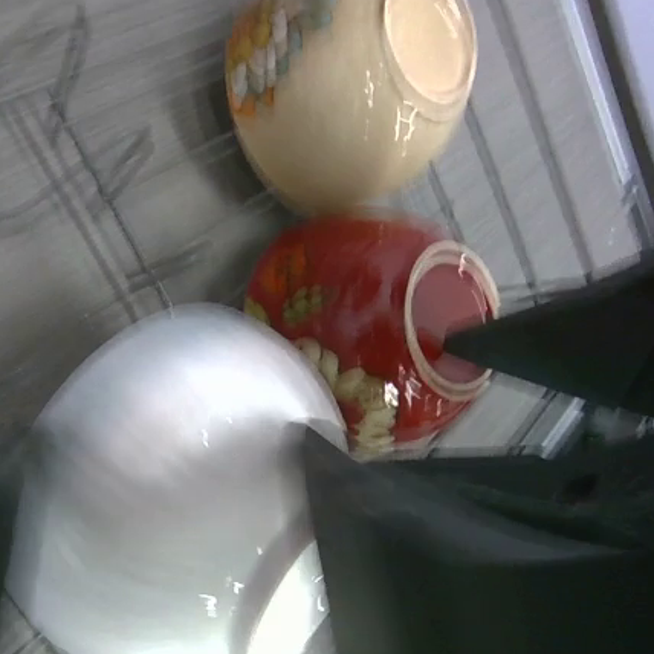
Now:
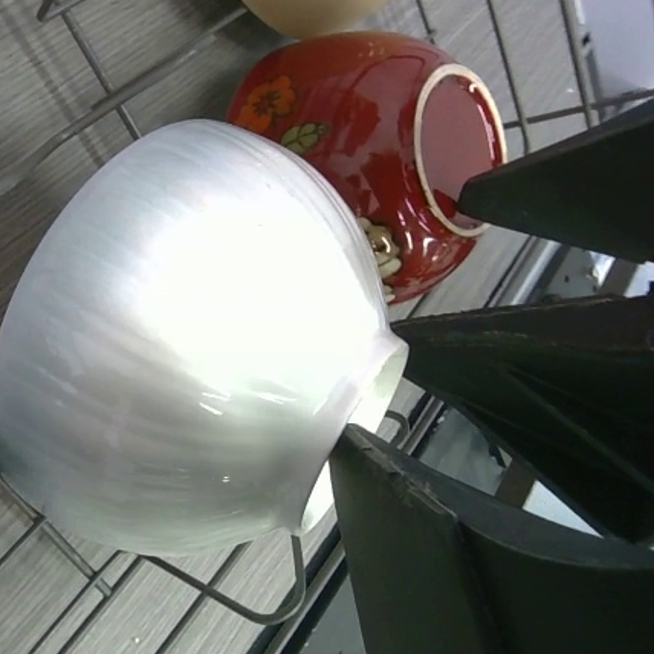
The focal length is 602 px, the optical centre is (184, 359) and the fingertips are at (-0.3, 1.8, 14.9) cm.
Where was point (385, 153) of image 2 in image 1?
[383, 316]
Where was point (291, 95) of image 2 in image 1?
[303, 261]
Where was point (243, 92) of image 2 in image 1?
[269, 252]
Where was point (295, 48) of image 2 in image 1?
[313, 224]
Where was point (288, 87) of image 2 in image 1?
[302, 254]
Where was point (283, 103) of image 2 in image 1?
[297, 266]
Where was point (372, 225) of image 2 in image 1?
[367, 376]
